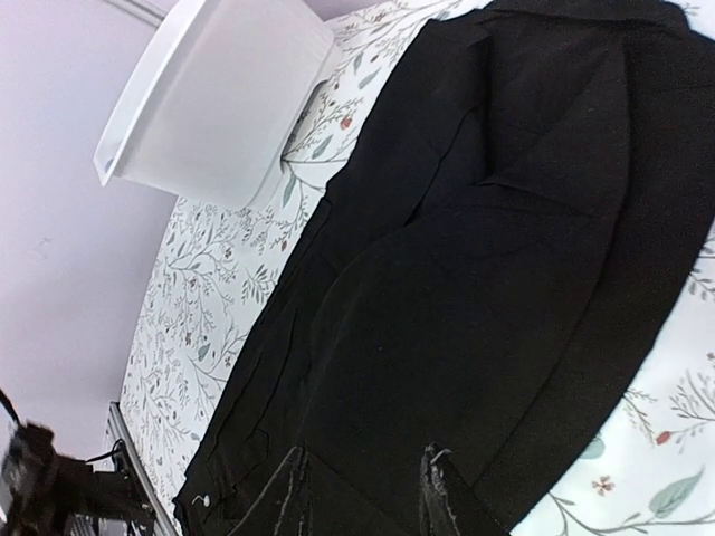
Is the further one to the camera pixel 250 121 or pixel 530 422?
pixel 250 121

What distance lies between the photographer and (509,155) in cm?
21.4

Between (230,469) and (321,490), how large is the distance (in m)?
0.117

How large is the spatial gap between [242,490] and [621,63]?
43.1cm

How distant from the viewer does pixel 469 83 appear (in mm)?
224

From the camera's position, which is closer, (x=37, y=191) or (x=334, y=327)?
(x=334, y=327)

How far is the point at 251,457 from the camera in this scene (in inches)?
11.37

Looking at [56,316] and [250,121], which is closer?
[250,121]

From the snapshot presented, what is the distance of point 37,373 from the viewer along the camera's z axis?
513 mm

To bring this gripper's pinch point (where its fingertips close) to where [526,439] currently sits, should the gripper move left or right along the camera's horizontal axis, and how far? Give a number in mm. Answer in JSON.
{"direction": "right", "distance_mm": 84}

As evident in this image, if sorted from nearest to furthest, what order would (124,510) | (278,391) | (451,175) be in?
(451,175) < (278,391) < (124,510)

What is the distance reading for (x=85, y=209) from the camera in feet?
1.772

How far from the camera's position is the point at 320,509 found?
0.232m

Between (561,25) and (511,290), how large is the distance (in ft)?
0.626

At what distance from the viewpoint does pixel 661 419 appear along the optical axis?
13.1 cm

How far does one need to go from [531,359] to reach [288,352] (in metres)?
0.188

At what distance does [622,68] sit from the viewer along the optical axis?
169 millimetres

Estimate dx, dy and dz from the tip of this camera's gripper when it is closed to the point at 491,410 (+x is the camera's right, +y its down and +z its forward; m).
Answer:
(0.069, 0.025, 0.092)

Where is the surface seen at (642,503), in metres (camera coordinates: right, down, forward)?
(0.137, 0.114, 0.123)

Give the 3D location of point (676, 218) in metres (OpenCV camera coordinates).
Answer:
(0.158, -0.024, 0.144)

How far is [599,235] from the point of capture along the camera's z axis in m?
0.171

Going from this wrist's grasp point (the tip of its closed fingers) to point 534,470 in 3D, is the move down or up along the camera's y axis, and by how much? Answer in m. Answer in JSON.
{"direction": "down", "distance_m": 0.052}

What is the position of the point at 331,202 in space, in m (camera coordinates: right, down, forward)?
(-0.023, -0.052, 0.311)

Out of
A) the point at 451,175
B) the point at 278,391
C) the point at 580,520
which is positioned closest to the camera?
the point at 580,520

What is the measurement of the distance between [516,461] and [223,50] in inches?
14.60

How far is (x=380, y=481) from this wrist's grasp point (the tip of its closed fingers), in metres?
0.144

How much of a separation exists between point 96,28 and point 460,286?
0.715m
